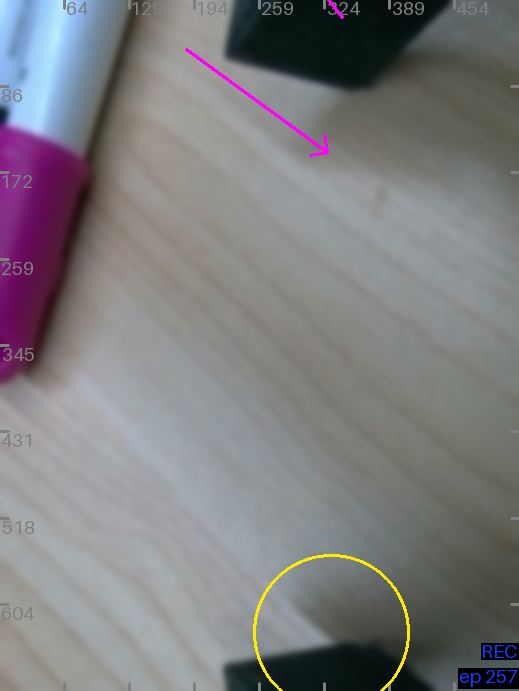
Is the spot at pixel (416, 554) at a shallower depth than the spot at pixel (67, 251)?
Yes.
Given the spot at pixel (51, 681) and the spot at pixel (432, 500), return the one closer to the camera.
spot at pixel (432, 500)
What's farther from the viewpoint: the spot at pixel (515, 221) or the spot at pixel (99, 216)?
spot at pixel (99, 216)
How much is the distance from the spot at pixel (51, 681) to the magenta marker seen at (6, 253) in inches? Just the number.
3
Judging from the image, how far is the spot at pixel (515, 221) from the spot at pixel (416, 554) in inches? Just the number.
2
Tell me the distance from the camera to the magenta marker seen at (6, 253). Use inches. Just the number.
4
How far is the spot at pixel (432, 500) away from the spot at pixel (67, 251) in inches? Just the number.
3
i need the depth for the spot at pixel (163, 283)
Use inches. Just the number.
4
